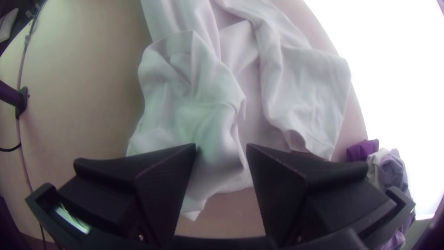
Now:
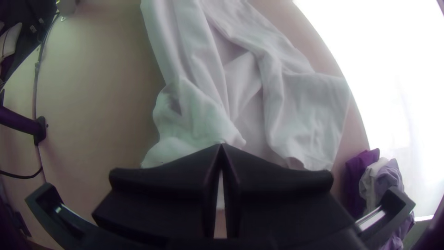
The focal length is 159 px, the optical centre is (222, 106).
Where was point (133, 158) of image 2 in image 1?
[108, 126]
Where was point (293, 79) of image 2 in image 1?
[292, 52]
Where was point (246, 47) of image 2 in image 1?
[243, 16]
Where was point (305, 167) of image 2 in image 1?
[306, 147]
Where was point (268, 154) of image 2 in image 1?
[265, 130]
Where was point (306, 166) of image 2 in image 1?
[307, 146]
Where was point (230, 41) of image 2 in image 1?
[226, 10]
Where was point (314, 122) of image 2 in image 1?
[315, 99]
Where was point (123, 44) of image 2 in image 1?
[113, 9]
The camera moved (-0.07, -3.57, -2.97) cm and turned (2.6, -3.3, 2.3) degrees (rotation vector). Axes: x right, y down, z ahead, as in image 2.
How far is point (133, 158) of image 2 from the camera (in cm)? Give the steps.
Match in image 1: (108, 126)
Lens distortion: too large to triangulate
Estimated depth ≈ 18.8 cm
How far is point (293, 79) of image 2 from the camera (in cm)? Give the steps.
Match in image 1: (292, 52)
Lens distortion: too large to triangulate
Estimated depth ≈ 26.2 cm
